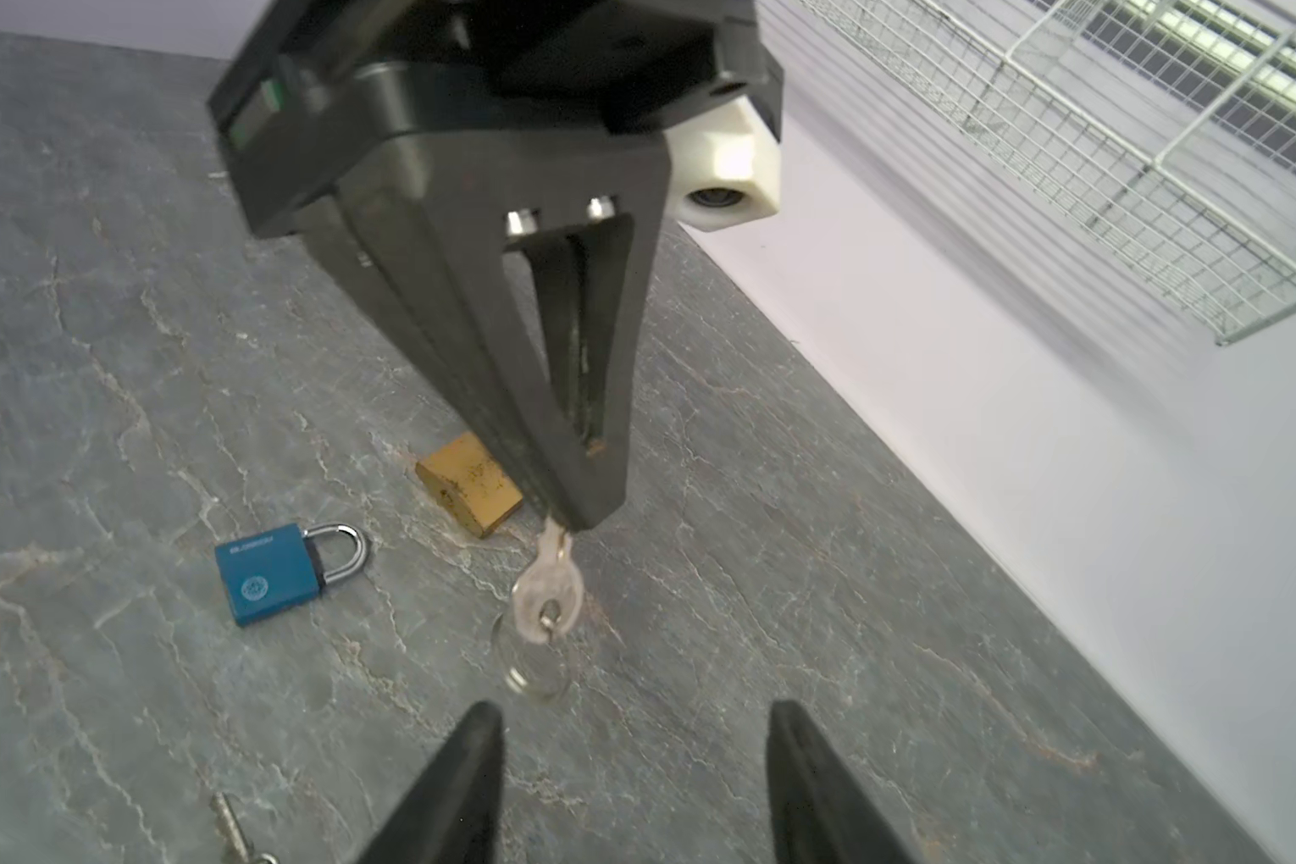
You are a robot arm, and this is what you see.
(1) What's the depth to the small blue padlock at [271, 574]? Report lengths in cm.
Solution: Looks like 26.7 centimeters.
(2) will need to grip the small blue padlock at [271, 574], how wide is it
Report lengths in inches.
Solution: About 1.5 inches, judging by the image.
